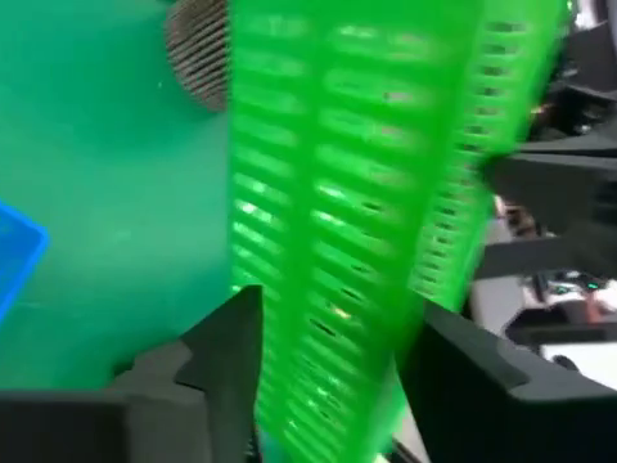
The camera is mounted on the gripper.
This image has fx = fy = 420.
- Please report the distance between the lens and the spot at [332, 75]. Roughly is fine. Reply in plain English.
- The camera depth at the spot at [332, 75] is 80 millimeters.
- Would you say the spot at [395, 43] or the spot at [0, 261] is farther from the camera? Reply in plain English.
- Ranking the spot at [395, 43] and the spot at [0, 261] by depth, the farther comes out as the spot at [0, 261].
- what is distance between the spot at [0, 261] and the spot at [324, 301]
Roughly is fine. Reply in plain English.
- The distance from the spot at [0, 261] to the spot at [324, 301] is 248 millimeters.
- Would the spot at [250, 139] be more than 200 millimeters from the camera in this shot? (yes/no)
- No.
